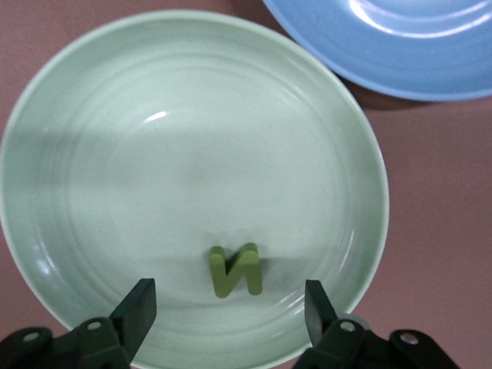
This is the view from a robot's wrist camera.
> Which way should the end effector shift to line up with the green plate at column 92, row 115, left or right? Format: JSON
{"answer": "left"}
